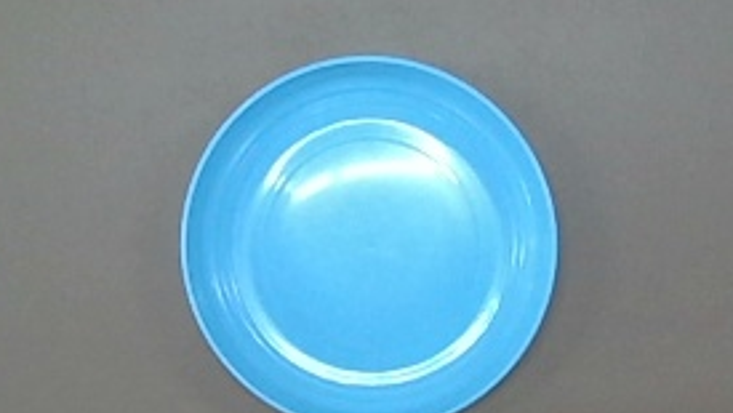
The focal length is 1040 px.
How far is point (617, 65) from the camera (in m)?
0.552
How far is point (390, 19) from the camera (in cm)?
55.2
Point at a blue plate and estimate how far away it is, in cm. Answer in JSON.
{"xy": [371, 225], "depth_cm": 55.7}
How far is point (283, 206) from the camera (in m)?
0.556
